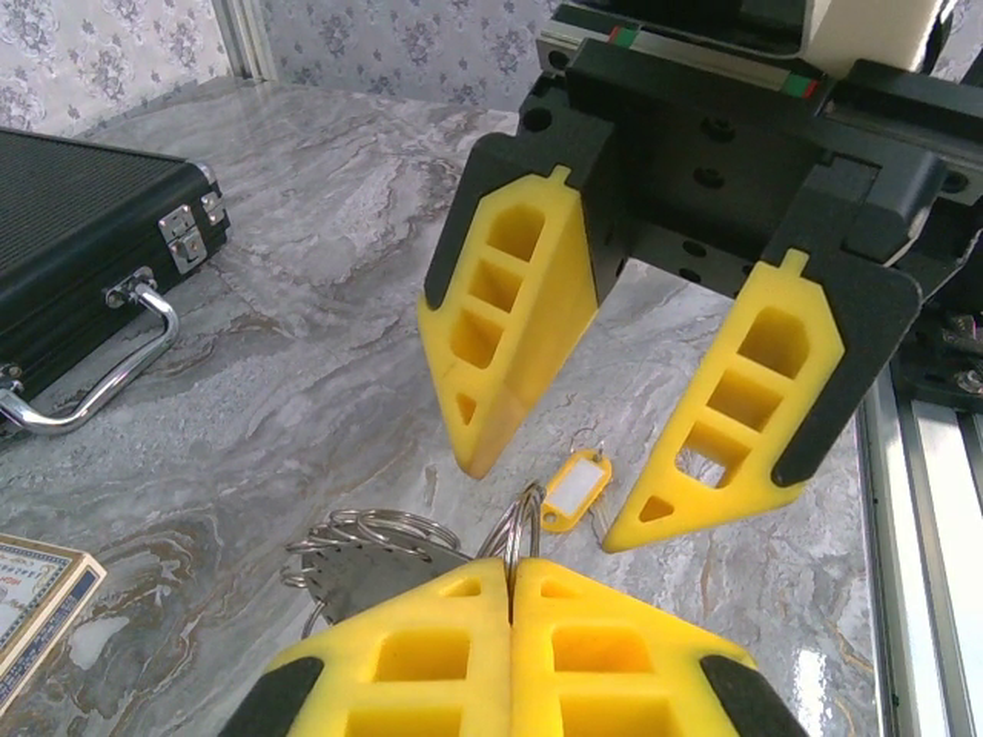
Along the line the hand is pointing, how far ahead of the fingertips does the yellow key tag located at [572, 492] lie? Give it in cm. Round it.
~16 cm
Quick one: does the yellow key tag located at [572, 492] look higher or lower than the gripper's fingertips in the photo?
Higher
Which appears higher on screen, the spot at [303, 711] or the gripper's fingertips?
The gripper's fingertips
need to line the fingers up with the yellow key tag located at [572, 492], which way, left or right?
Right
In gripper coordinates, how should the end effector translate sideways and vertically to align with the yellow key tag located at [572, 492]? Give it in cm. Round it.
Right 3 cm and down 10 cm
